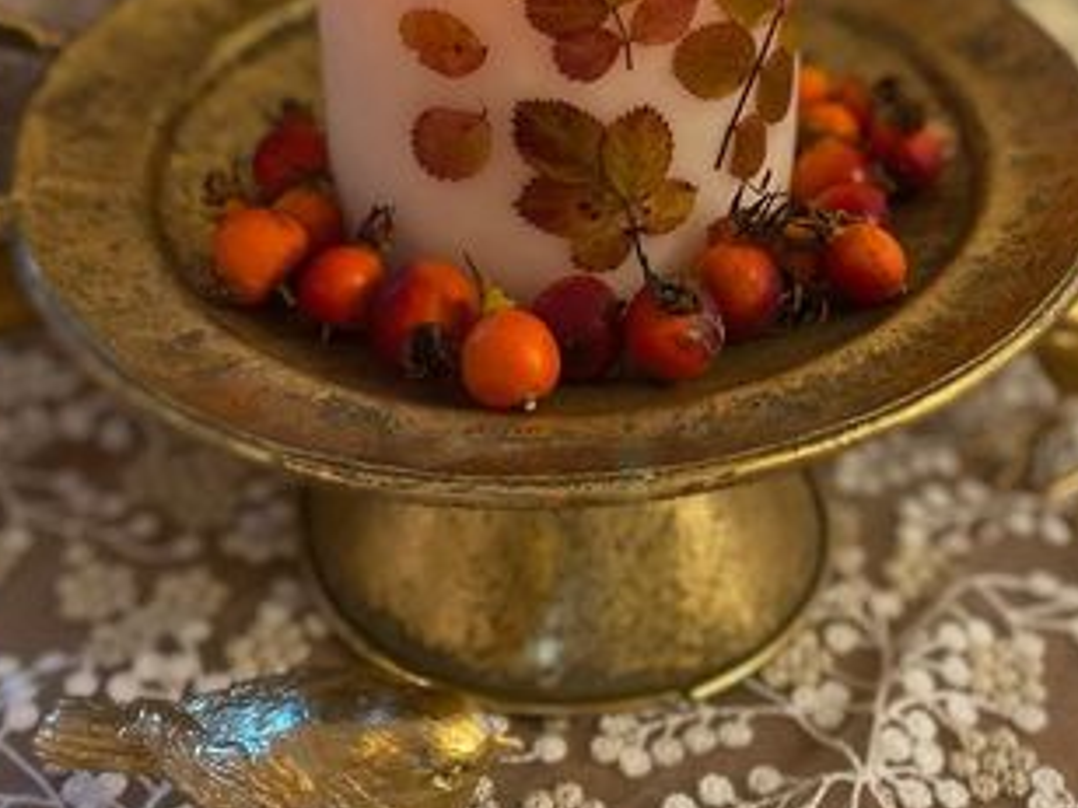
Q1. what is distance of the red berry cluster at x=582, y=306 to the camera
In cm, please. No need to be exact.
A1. Close to 47 centimeters.

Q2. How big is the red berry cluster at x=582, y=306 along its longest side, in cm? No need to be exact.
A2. around 13 centimeters

